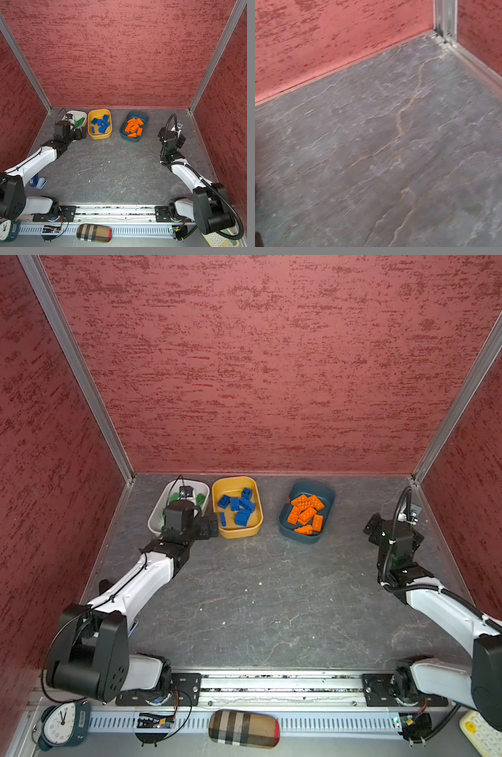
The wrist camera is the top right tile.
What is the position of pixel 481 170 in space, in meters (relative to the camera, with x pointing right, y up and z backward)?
(0.120, -0.049, -0.311)

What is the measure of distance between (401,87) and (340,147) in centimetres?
13.1

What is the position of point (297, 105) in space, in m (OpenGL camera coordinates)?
(-0.128, 0.028, -0.437)

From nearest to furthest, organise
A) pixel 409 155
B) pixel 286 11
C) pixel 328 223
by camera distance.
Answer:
1. pixel 328 223
2. pixel 409 155
3. pixel 286 11

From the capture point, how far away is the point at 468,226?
0.914 feet

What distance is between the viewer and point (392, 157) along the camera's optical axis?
0.345m

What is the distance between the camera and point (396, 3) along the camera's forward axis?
477 mm

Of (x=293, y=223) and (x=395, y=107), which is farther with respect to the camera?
(x=395, y=107)

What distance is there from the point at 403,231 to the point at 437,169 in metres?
0.077

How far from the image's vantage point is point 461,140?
0.341 meters

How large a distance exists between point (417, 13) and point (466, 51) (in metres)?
0.122

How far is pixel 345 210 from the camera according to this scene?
12.39 inches

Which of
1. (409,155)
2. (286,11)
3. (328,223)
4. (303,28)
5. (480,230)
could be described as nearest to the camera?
(480,230)

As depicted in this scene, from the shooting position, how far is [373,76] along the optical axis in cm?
44.8

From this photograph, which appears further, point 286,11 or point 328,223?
point 286,11

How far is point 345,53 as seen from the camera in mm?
500

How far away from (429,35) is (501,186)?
33.4 cm

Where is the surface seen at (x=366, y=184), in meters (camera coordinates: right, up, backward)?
(-0.013, -0.065, -0.329)

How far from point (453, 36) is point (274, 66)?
0.349m

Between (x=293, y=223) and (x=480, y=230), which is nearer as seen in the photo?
(x=480, y=230)

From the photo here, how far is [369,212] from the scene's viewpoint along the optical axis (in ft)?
1.009

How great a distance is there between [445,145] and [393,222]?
11.0 centimetres

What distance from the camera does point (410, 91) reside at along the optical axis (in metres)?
0.412
